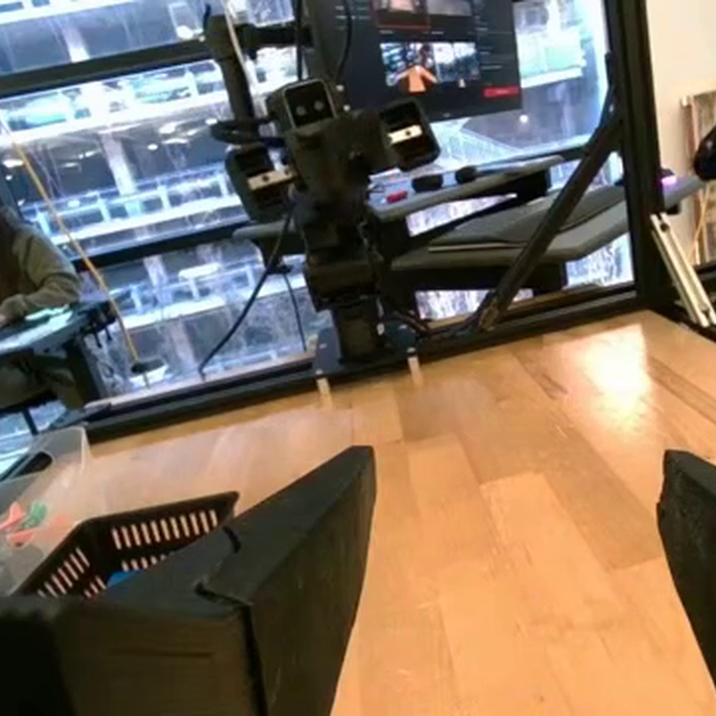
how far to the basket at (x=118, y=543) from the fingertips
That's about 41.7 centimetres.
